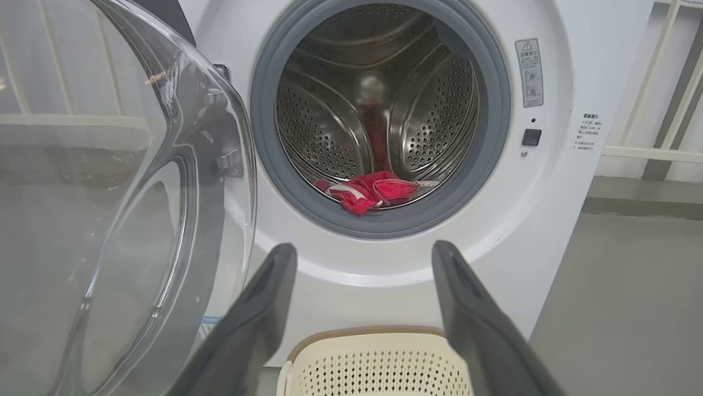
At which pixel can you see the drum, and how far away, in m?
[376, 110], 0.819 m

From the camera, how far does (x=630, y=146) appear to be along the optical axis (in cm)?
146.2

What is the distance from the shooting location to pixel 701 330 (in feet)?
2.558

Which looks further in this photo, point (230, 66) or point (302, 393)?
point (302, 393)

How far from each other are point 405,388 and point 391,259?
0.845 ft

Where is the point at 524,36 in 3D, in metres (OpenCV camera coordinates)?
(0.208, -0.193, 0.423)

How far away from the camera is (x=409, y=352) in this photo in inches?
23.43

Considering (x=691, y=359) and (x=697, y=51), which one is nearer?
(x=691, y=359)

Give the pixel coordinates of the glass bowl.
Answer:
[61,217]

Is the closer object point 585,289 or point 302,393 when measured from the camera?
point 302,393

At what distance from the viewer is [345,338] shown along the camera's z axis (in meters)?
0.573

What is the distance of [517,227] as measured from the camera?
50.7cm

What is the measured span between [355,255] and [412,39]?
1.552ft

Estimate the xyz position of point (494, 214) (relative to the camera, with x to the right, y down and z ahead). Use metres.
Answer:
(0.215, 0.026, 0.520)

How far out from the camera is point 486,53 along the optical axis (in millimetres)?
429

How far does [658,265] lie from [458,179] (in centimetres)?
100.3

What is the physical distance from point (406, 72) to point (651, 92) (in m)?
1.321

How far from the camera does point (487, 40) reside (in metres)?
0.423

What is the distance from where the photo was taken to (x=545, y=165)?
1.591ft
